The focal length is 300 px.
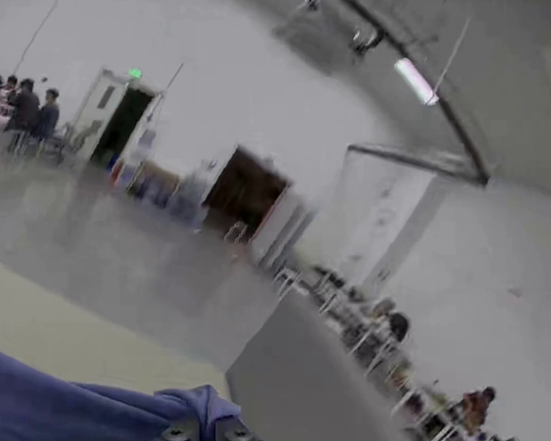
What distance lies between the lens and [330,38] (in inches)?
124.83

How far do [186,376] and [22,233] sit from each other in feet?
6.785

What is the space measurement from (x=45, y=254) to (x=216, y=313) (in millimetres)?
1880

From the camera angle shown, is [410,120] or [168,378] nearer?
[168,378]

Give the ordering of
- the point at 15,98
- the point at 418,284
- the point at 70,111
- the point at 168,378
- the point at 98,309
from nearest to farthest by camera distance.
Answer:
the point at 168,378 < the point at 98,309 < the point at 15,98 < the point at 70,111 < the point at 418,284

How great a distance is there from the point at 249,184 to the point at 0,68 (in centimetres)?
670.1

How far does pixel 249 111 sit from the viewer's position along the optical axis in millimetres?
6638

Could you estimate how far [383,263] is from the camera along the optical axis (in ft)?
24.251

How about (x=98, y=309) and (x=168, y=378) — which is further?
(x=98, y=309)

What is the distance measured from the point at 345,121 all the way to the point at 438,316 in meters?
5.037

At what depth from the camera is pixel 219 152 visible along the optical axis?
6.626 metres

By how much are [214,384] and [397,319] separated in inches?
212.02

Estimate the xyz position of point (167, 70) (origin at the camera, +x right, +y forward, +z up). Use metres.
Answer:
(-2.102, 5.803, 3.369)

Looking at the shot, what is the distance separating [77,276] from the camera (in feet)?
6.456

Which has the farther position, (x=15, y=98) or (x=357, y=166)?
(x=357, y=166)

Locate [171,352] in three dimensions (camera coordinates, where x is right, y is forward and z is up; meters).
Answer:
(-0.428, 1.106, -0.550)

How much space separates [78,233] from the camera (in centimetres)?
263.6

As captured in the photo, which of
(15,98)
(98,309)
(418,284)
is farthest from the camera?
(418,284)

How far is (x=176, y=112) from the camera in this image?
6092 millimetres

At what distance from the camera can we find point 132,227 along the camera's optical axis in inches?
153.10

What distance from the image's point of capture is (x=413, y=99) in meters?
6.329

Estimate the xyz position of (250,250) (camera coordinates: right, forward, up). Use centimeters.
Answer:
(-59.0, 711.3, -70.4)

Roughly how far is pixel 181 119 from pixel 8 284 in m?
6.006
